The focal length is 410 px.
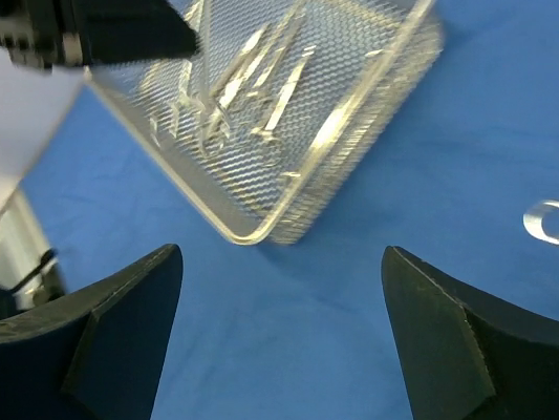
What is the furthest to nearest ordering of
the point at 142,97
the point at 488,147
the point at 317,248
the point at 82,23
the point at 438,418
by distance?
the point at 142,97
the point at 317,248
the point at 488,147
the point at 82,23
the point at 438,418

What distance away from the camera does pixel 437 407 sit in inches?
3.70

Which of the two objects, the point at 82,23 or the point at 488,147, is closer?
the point at 82,23

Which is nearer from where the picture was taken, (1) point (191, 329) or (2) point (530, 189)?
(2) point (530, 189)

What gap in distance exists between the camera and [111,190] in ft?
1.72

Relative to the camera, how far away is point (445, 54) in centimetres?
33.1

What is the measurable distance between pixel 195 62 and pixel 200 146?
0.374ft

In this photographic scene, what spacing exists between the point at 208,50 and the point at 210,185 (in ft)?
0.57

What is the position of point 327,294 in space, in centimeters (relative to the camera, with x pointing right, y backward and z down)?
(4.0, -34.3, 6.9)

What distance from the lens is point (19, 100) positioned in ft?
1.92

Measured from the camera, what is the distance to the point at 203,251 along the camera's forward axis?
0.42m

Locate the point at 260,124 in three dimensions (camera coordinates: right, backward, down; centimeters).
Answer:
(-1.9, -41.3, -8.6)

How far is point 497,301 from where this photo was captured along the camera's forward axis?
0.09 meters

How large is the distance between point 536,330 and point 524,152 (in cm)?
26.0

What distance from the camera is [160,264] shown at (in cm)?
12.5

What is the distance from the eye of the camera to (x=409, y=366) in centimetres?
11.5

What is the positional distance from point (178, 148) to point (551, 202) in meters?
0.36

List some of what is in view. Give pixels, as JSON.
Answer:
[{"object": "tray", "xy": [262, 224]}]
